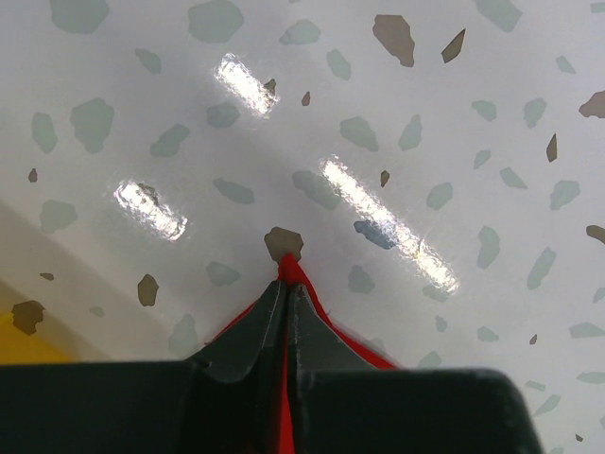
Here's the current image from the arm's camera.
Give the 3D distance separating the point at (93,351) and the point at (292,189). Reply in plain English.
distance from the point at (93,351) to the point at (292,189) is roughly 4.3 inches
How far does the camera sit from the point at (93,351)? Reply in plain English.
The point at (93,351) appears at a camera distance of 6.1 inches.
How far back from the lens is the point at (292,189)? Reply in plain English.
Along the camera's viewing axis, the point at (292,189) is 5.7 inches out.
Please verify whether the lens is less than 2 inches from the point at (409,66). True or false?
False
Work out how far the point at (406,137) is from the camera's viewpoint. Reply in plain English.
Measured from the camera, the point at (406,137) is 5.6 inches away.
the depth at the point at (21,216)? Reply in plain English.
Relative to the camera, the point at (21,216) sits at a depth of 5.5 inches.
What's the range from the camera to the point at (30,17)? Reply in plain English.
In this image, the depth of the point at (30,17) is roughly 4.9 inches.
